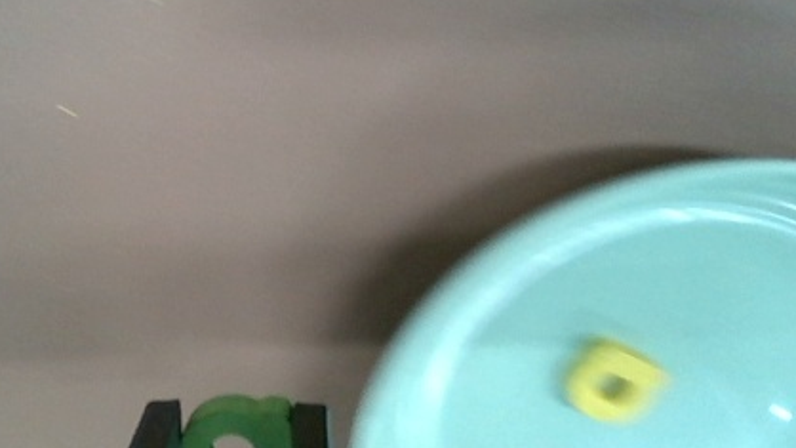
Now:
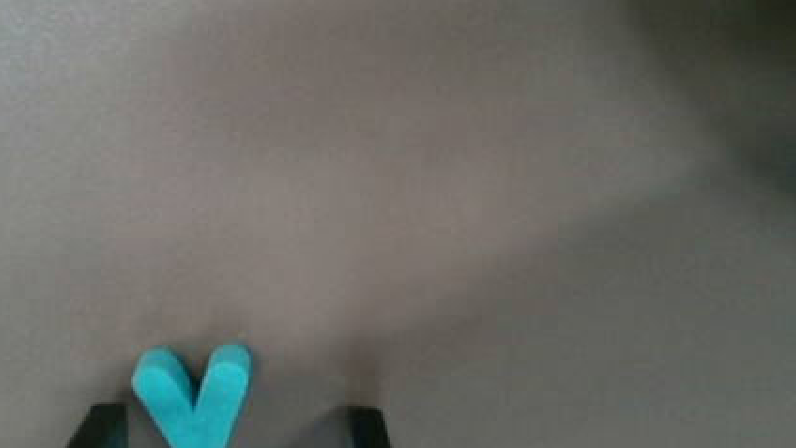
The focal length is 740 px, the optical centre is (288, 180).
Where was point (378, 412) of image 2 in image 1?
on the gripper
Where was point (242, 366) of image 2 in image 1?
out of view
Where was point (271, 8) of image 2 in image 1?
[133, 404]
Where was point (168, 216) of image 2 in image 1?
out of view
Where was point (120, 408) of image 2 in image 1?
on the gripper
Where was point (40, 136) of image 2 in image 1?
out of view
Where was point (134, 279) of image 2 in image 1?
out of view
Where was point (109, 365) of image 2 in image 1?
out of view
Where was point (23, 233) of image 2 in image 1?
out of view
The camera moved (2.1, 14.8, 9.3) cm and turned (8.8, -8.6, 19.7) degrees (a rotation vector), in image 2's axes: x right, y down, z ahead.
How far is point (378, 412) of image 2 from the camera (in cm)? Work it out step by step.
Match in image 1: it moves with the camera, so can't triangulate
Depth by eye ≈ 15.1 cm
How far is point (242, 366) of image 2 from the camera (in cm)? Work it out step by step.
Match in image 1: out of view, so can't triangulate
Depth by eye ≈ 14.9 cm
